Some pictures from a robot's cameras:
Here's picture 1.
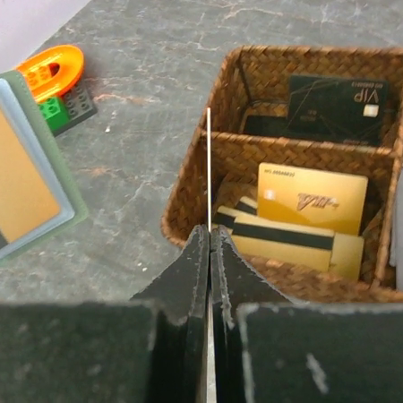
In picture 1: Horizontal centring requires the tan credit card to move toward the left.
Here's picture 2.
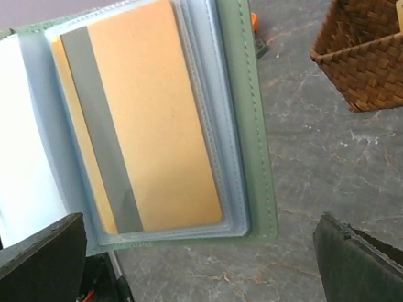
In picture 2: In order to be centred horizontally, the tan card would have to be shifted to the right.
